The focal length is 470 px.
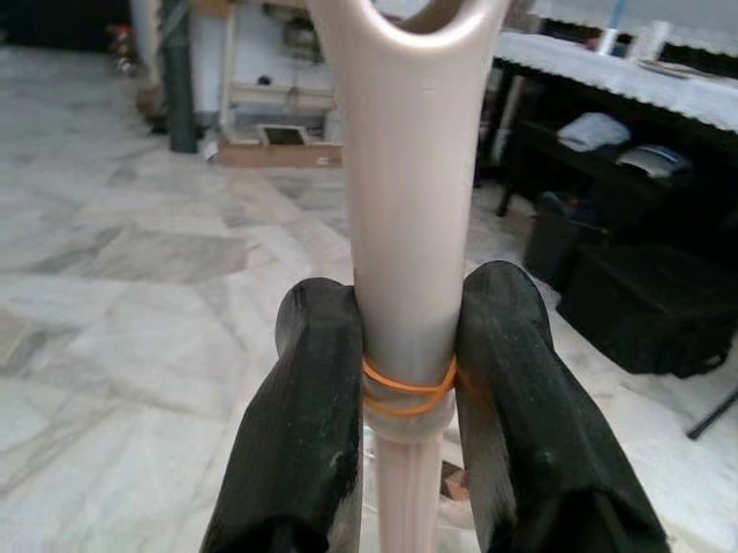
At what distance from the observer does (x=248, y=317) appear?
1.251 meters

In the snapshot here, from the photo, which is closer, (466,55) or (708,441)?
(466,55)

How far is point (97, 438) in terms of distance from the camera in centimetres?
88.9

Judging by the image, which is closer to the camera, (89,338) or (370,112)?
(370,112)

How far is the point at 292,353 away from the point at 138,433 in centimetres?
99.7

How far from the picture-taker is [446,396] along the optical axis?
0.096 meters

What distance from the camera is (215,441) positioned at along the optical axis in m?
0.929

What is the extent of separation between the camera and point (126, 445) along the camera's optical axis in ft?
2.916

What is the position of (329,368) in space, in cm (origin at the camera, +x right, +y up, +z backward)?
(-0.6, -1.4, -6.8)

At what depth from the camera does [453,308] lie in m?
0.085

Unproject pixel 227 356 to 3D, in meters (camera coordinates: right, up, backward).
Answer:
(-0.348, -0.196, -1.122)

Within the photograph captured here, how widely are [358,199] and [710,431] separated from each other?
1479mm

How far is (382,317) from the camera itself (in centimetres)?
8.4

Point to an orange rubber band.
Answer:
(404,386)

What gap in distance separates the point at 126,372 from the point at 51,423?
0.545 feet

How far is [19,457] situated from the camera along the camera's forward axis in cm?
83.7

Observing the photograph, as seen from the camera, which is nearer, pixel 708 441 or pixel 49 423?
pixel 49 423

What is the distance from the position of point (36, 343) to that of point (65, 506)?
1.387 feet
